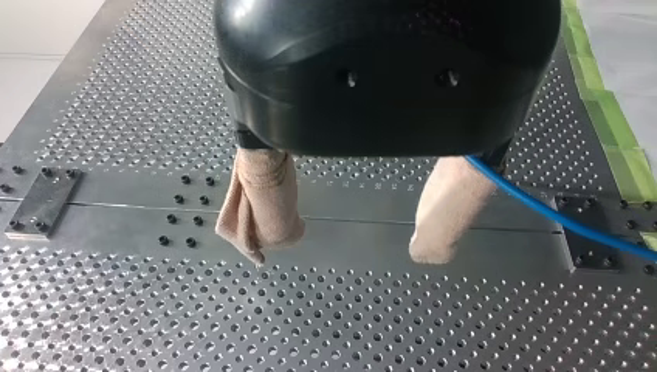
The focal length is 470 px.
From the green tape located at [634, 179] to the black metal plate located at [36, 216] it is 72.5 cm.
